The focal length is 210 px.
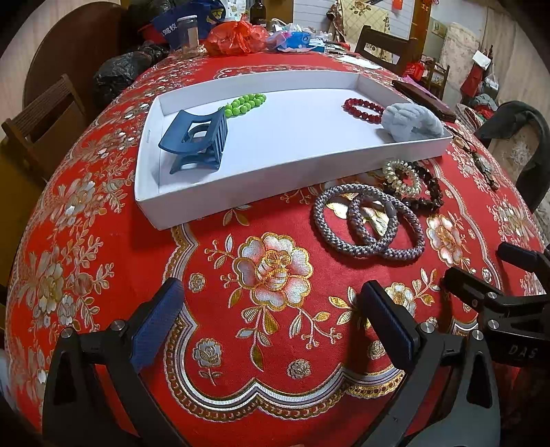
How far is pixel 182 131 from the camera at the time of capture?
0.528 feet

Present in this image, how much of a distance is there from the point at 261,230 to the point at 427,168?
0.651 ft

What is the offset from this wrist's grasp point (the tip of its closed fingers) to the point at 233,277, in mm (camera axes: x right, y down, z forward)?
(-22, -4, -11)

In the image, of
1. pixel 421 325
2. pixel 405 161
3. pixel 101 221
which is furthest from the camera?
pixel 405 161

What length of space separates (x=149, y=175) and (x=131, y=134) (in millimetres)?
147

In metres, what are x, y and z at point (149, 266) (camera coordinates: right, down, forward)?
(-0.081, 0.027, 0.121)

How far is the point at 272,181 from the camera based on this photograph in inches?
5.40

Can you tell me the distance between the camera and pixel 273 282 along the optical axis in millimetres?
118

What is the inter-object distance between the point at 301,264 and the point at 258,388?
0.076 meters

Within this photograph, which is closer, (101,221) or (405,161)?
(101,221)

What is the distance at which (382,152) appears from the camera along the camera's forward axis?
0.490ft

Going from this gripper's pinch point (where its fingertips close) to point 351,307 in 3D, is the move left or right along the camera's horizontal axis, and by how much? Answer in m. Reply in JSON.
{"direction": "right", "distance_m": 0.046}

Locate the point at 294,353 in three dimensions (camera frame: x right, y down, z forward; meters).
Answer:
(0.012, 0.066, 0.095)

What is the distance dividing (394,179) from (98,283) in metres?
0.239

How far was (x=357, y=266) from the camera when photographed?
0.403ft

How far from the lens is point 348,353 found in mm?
93

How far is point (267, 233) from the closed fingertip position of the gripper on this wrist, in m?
0.030

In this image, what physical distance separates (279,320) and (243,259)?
0.043 metres

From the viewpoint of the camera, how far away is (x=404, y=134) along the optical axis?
0.180 metres

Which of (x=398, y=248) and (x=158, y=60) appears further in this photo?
(x=158, y=60)

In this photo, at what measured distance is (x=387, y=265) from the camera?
0.401ft

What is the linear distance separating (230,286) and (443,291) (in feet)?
0.482

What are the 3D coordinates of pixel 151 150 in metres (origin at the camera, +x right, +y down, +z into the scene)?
(-0.112, -0.070, 0.166)

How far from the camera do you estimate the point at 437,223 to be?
142mm

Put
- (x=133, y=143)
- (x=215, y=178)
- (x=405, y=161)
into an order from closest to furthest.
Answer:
(x=215, y=178)
(x=405, y=161)
(x=133, y=143)

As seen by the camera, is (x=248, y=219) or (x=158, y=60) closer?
(x=248, y=219)

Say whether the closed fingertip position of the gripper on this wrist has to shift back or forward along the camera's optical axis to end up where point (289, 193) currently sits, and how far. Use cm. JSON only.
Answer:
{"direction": "forward", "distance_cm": 2.5}
